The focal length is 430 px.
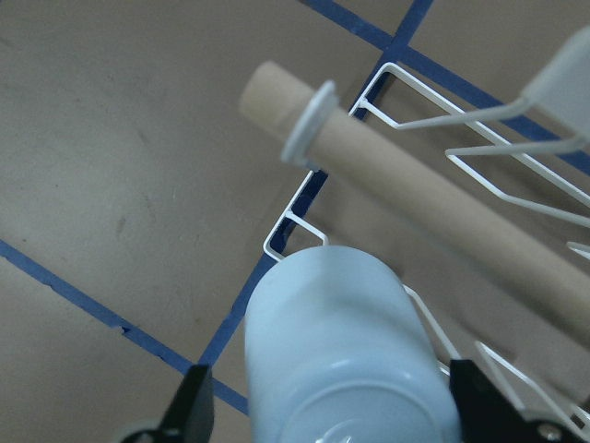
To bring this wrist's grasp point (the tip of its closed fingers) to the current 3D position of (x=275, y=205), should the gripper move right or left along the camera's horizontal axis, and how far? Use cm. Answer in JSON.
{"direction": "left", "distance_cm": 2.5}

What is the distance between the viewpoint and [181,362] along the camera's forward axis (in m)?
0.281

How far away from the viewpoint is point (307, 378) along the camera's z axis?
0.109m

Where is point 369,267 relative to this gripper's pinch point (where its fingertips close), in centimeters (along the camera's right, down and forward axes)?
(1.7, -4.0, 0.8)

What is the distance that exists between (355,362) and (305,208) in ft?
0.534

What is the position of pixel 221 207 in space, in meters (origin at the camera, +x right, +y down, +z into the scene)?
(-0.047, -0.009, 0.270)

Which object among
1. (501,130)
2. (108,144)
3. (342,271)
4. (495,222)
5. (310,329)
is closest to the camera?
(495,222)

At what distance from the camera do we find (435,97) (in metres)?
0.248

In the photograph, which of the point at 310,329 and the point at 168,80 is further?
the point at 168,80

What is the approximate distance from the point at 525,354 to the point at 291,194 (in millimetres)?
173

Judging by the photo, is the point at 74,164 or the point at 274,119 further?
the point at 74,164

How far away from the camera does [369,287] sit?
0.146m

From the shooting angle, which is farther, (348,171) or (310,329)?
(310,329)

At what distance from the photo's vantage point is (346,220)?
0.263 meters

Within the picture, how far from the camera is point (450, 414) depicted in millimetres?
112

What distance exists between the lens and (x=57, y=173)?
0.278m

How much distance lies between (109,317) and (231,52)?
0.188 meters

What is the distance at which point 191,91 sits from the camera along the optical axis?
26.6 cm

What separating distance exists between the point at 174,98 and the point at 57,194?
10.0 cm

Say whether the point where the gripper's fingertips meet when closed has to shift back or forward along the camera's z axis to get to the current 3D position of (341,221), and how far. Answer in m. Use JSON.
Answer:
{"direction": "forward", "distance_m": 0.104}

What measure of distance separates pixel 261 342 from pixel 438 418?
0.058 metres

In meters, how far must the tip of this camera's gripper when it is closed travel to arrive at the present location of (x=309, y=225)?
0.115

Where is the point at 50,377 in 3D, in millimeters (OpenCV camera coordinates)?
(-168, 106, 290)

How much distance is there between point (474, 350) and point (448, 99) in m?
0.152

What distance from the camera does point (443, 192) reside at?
8.9 centimetres

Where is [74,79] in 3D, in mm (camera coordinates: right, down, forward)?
(-142, -90, 272)

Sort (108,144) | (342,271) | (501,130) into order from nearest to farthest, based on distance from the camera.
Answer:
(342,271), (501,130), (108,144)
